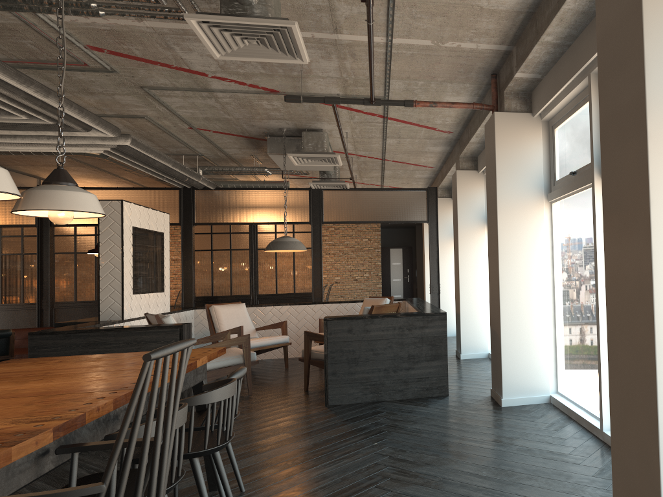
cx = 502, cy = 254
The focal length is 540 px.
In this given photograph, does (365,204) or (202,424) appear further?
(365,204)

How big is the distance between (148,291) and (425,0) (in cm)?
504

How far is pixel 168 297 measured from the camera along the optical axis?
6.98m

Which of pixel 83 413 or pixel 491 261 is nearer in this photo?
pixel 83 413

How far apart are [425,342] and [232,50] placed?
2.99 m

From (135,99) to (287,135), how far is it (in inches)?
72.1

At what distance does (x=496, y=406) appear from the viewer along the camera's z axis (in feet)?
15.8

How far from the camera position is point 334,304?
840cm

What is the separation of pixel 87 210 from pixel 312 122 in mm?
4227

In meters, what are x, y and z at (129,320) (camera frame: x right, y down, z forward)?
(-4.07, 0.73, 5.88)

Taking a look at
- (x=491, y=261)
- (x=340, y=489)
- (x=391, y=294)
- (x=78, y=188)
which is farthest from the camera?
(x=391, y=294)

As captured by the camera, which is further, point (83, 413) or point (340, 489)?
point (340, 489)

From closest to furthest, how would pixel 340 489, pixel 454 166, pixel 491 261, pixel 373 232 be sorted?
pixel 340 489, pixel 491 261, pixel 454 166, pixel 373 232

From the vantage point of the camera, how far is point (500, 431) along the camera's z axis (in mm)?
4081

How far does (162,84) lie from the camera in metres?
5.14

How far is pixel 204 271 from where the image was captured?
9653 millimetres

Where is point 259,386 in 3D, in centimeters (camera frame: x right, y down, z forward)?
(-273, 150, 608)

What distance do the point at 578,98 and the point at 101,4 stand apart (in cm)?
323

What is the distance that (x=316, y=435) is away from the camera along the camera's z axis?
162 inches

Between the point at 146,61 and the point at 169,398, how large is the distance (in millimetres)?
4224

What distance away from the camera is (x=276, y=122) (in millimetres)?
6515

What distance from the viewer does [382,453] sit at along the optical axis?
3.66 m

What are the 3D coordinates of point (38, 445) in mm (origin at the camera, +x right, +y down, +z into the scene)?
(-1308, 541, 1521)
